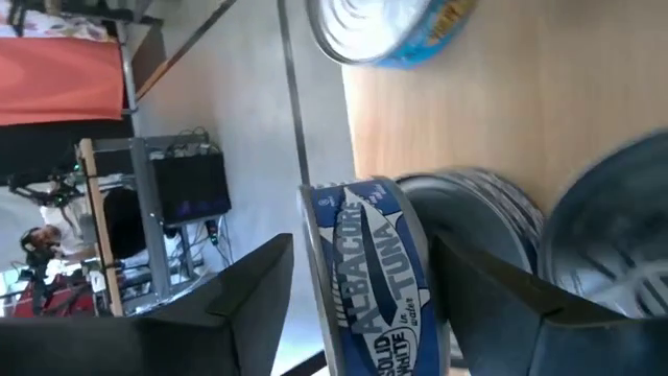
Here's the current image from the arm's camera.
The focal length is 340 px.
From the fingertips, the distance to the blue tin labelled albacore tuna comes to 16 mm.
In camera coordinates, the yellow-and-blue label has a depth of 146 mm.
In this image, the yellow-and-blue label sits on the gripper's right.
